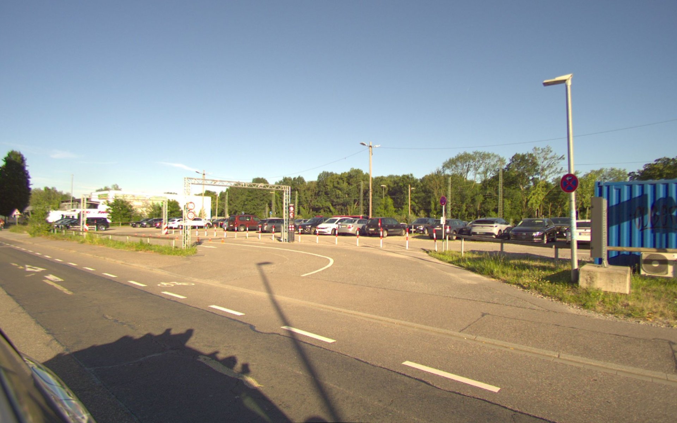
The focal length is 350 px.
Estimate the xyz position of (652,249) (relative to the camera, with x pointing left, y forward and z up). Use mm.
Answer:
(-6971, 7692, -838)

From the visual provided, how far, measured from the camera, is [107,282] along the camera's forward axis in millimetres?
9087

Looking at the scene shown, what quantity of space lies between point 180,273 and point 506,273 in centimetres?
990

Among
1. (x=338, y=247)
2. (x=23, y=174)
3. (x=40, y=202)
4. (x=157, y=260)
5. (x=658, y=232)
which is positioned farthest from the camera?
(x=23, y=174)

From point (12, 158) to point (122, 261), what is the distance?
262 ft

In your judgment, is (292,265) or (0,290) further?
(292,265)

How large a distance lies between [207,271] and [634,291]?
434 inches

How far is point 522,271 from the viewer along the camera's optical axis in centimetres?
947

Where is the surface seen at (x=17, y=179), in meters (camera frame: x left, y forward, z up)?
(62.66, 69.76, 5.91)

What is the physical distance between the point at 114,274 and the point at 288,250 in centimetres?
835

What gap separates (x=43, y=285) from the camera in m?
8.45

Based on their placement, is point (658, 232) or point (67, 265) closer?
point (658, 232)

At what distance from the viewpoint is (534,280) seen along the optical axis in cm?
840

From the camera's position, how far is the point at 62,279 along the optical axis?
9.42m

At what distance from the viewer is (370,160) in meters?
32.8

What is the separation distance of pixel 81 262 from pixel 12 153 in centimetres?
7803

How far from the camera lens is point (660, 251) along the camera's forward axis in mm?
7575

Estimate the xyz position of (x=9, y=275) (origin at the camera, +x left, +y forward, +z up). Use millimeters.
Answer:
(9278, 10073, -1804)

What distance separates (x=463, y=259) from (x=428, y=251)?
14.0ft

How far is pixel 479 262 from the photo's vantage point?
11528 mm

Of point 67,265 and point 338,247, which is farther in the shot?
point 338,247

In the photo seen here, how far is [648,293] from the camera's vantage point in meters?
6.62

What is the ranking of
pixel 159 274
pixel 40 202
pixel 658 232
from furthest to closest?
pixel 40 202
pixel 159 274
pixel 658 232
